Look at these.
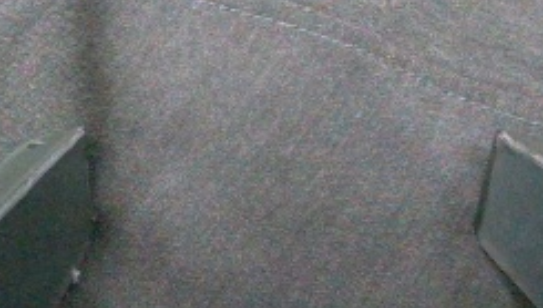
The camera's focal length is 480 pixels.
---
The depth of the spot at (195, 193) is 4.1 in.
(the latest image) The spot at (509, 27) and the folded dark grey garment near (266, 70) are 2.2 in apart.
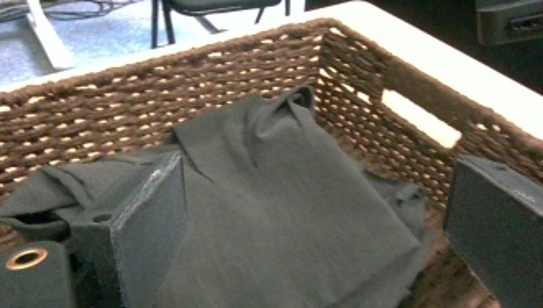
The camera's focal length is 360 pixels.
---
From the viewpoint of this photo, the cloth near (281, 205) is 10.9 in away.
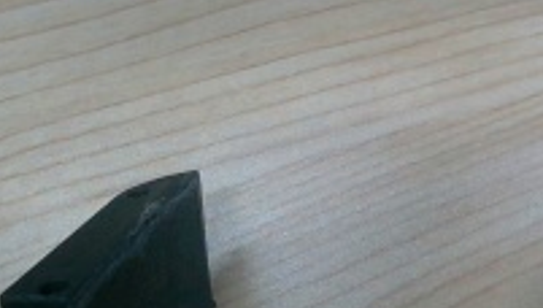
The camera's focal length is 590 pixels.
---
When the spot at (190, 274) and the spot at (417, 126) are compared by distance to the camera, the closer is the spot at (190, 274).
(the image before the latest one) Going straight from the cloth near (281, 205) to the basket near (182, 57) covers 5.4 in.
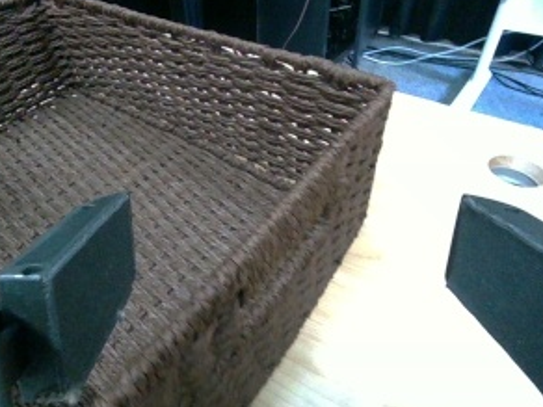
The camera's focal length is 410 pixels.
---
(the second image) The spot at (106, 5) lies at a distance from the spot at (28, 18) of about 14.4 in.
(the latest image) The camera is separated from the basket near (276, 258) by 6.7 in.
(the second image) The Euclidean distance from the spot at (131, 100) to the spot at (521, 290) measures 10.6 in.
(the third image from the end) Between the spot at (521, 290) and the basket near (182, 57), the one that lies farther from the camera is the basket near (182, 57).
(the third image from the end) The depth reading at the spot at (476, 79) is 21.1 in.
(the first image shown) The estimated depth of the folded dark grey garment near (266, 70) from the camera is 4.4 in.
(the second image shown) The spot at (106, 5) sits 75.4 in from the camera.
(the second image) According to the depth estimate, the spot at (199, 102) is 12.6 in from the camera.
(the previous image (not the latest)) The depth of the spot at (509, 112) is 4.4 in.
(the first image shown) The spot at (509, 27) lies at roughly 4.5 in from the camera.
